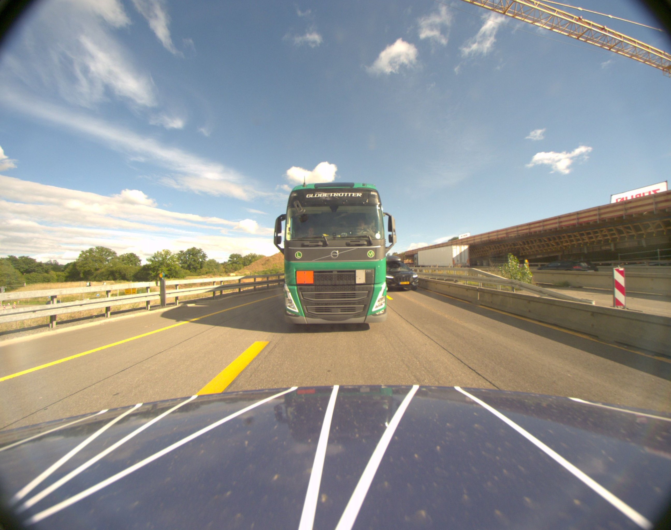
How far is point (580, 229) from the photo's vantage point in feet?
78.4

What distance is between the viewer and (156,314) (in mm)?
8966

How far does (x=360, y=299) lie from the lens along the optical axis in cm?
555

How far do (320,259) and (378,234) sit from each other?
164 centimetres

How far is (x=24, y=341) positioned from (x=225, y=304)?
5.92 meters

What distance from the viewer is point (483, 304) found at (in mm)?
7949

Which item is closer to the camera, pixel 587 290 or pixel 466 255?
pixel 587 290

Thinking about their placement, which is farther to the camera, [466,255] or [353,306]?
[466,255]

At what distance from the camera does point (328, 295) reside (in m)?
5.10

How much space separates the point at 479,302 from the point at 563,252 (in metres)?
27.8

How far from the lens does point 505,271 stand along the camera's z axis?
12.5m

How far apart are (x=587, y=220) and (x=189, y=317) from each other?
32.4 meters

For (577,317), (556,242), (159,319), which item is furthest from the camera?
(556,242)

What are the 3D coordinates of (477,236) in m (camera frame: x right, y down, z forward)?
(22.88, -5.13, 38.40)

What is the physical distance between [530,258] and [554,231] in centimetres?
727

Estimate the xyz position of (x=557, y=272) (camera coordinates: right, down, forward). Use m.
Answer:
(12.41, 0.28, 13.27)

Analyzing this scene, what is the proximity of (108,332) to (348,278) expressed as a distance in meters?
7.13

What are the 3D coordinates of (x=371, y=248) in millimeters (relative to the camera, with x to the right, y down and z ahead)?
(818, -447, 5582)

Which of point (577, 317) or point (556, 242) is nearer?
point (577, 317)

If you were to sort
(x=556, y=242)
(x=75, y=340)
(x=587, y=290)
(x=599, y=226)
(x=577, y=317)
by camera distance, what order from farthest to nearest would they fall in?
(x=556, y=242) → (x=599, y=226) → (x=587, y=290) → (x=75, y=340) → (x=577, y=317)

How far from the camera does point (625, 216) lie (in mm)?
19146

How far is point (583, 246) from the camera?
24.5 metres

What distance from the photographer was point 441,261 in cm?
3890
